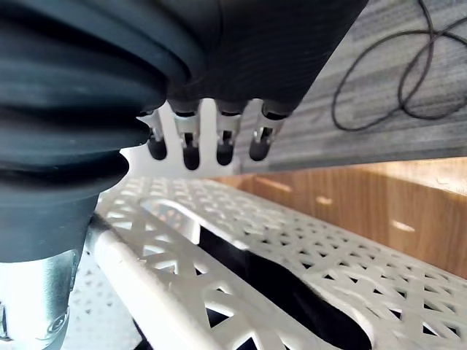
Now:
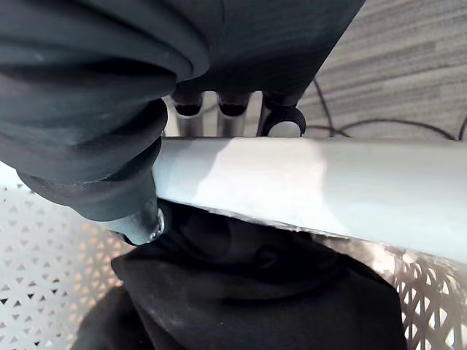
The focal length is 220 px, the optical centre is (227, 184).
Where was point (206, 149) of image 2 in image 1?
moved
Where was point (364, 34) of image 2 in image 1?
out of view
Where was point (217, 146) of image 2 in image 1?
moved
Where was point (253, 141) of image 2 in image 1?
moved
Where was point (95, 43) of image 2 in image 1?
on the gripper
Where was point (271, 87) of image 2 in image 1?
on the gripper
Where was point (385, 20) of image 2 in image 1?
out of view
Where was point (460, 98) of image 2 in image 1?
out of view
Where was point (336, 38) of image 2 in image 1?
on the gripper
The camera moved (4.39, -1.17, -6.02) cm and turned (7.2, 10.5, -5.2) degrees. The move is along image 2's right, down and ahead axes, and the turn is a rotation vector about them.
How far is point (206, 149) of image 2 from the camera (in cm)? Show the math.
Same point in image 1: it moved, so can't triangulate
Depth by eye ≈ 8.0 cm
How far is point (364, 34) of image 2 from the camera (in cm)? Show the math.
Same point in image 1: out of view, so can't triangulate
Depth by eye ≈ 50.7 cm
